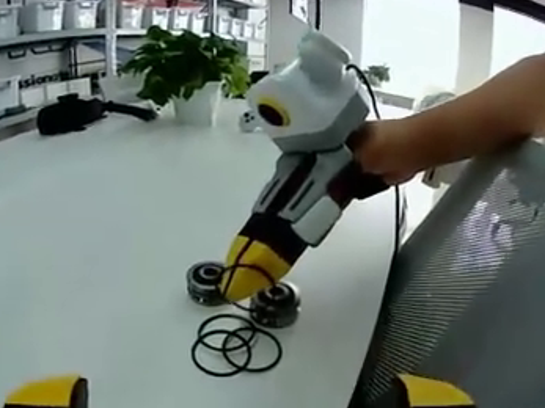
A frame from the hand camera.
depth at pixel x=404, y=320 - 12 in
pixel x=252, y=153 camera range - 27 in
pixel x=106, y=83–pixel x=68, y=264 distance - 48 in
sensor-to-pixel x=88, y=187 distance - 19 in
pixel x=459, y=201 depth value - 12 in
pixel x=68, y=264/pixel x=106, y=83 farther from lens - pixel x=106, y=83
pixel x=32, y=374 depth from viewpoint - 7 in
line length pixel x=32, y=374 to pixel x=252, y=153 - 23 in
